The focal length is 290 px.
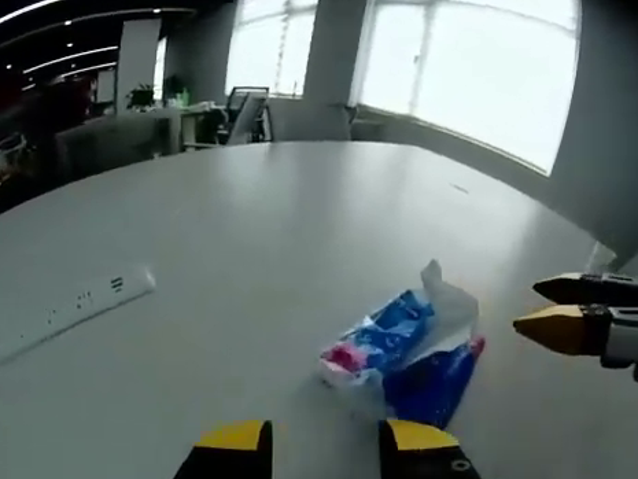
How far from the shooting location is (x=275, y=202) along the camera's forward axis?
44.8cm

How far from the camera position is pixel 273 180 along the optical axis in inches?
20.98

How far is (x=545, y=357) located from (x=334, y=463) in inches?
9.07

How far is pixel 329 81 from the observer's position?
2667 mm

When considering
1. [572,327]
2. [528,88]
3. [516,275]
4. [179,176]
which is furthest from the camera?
[528,88]

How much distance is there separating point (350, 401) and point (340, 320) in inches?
3.13

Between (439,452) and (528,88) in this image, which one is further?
(528,88)

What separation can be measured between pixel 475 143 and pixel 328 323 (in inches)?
83.75

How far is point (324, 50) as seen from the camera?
2568 mm

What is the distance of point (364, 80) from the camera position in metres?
2.50

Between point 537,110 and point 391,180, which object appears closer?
point 391,180

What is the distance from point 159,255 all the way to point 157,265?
0.02 m

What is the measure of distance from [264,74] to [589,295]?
13.193 ft

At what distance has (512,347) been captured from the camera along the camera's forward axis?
0.718ft

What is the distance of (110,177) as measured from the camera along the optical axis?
58.8cm

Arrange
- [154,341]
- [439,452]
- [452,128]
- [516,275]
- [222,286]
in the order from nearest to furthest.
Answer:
1. [439,452]
2. [154,341]
3. [222,286]
4. [516,275]
5. [452,128]

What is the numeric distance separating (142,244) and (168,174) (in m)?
0.30

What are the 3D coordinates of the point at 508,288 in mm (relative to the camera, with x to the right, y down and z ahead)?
(233, 54, 301)

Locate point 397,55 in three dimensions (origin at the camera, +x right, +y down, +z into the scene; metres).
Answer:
(0.631, -1.661, 2.141)

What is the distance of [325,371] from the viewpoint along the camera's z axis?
194 millimetres

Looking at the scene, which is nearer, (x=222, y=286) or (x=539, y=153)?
(x=222, y=286)

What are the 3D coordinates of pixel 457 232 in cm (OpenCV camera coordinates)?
(21.4, -1.6, 41.6)

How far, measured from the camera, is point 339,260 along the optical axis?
325 millimetres
